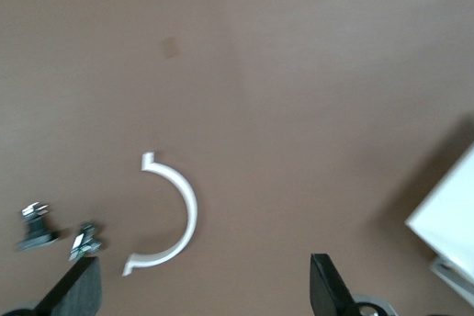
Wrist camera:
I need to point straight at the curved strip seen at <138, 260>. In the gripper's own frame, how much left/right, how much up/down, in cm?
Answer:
13.5 left / 18.0 down
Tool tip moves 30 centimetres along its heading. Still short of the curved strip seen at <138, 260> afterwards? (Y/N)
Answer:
Y
